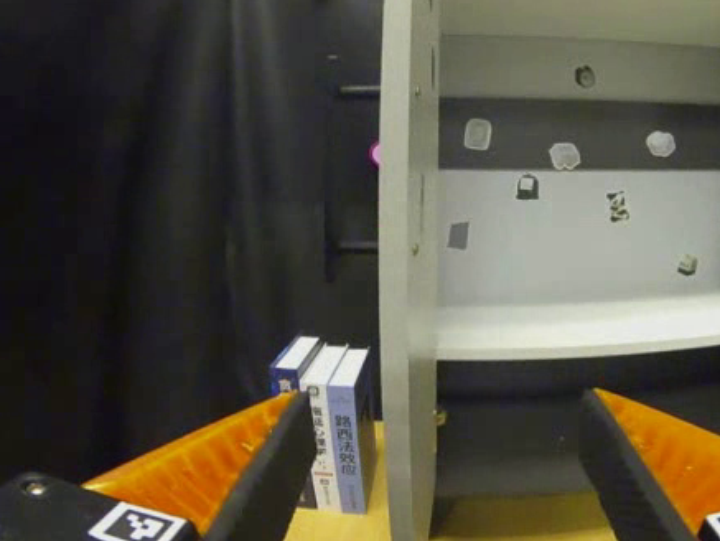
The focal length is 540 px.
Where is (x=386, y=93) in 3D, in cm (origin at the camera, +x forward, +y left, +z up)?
(23.9, -1.1, 9.6)

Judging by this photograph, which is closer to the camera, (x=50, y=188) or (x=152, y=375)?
(x=50, y=188)

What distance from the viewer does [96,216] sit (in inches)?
25.79

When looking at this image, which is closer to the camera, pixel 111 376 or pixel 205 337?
pixel 111 376

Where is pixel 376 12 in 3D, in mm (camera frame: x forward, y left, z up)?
(867, -18, 537)

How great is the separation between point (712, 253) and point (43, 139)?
0.99 m

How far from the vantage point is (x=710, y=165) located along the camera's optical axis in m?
0.70

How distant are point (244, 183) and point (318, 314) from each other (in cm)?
31.2

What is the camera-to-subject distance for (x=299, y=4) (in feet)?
2.91

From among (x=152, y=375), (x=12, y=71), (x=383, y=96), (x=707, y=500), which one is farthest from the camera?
(x=152, y=375)

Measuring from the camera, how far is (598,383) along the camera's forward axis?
824 millimetres

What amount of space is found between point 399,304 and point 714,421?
0.66m

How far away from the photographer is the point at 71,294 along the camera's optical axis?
0.62 m

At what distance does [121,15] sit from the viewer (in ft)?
1.98

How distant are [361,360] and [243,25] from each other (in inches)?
28.98

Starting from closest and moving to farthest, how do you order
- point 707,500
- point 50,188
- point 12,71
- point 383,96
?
point 707,500 < point 383,96 < point 12,71 < point 50,188

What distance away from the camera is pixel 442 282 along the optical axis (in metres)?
0.83

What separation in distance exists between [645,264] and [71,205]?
33.35 inches

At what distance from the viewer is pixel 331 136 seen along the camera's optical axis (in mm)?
935

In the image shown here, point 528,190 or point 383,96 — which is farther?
point 528,190

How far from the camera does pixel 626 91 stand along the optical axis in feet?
2.32

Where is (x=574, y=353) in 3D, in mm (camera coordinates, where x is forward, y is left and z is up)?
(505, -214, -104)

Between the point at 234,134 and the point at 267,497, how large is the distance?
92.2 cm
